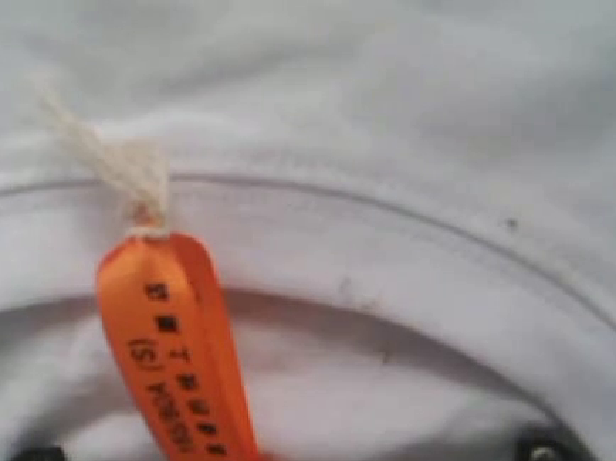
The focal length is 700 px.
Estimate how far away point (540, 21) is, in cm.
10.2
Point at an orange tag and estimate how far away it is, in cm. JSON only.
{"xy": [165, 322], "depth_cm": 9.6}
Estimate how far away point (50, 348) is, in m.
0.11
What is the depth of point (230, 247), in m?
0.11
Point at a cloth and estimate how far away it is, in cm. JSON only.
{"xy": [462, 206], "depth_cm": 10.9}
